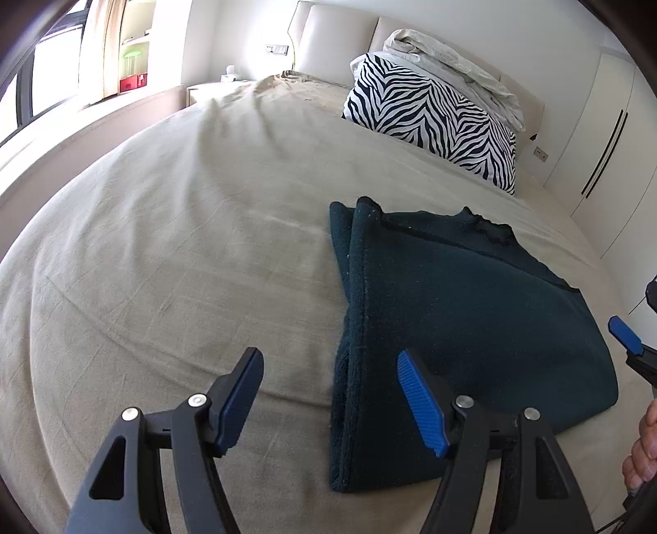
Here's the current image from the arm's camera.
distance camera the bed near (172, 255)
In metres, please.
approx. 0.169 m
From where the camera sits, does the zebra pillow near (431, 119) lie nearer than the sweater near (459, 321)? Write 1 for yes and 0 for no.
0
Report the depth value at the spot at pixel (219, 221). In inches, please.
approx. 8.0 in
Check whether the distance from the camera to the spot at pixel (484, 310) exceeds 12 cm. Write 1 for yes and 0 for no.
1
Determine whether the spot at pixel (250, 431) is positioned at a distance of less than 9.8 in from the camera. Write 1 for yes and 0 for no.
1
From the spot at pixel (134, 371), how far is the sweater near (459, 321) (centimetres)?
approx. 24.5 cm
